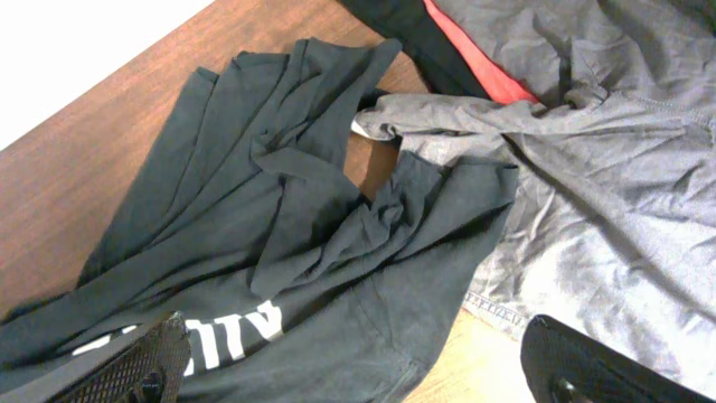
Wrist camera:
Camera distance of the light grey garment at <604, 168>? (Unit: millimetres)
313 mm, roughly.
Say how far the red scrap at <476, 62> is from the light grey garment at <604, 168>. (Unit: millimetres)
About 166 mm apart.
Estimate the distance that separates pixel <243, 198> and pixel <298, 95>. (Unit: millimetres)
Approximately 135 mm.
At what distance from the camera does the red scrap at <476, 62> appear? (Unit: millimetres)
386 mm.
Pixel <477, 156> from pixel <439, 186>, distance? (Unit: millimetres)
Looks like 46 mm.
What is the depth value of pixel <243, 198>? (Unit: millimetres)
That's 414 mm.
